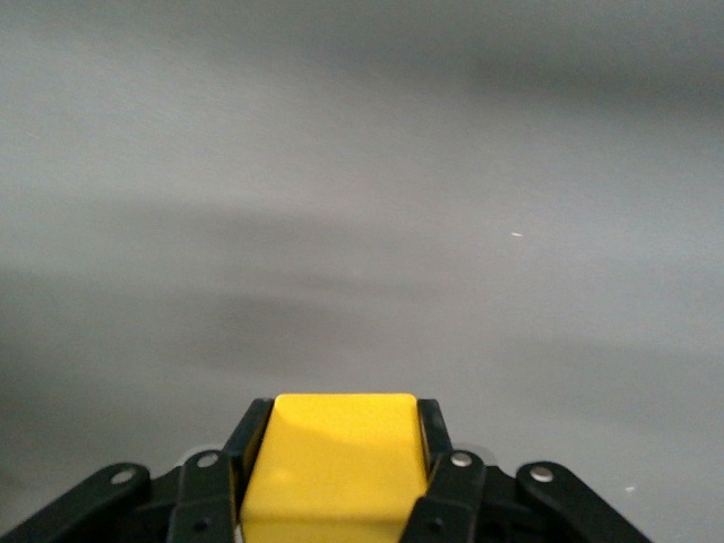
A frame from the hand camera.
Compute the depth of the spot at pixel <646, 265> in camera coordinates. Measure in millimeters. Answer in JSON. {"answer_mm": 333}
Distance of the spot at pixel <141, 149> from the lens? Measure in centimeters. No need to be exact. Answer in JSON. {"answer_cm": 35}
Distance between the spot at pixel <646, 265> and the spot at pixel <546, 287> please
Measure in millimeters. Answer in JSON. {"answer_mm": 75}
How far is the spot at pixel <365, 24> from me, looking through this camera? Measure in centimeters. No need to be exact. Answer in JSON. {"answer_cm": 31}
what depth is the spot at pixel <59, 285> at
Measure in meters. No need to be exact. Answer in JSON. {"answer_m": 0.39}
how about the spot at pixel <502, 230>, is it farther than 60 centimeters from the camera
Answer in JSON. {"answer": false}
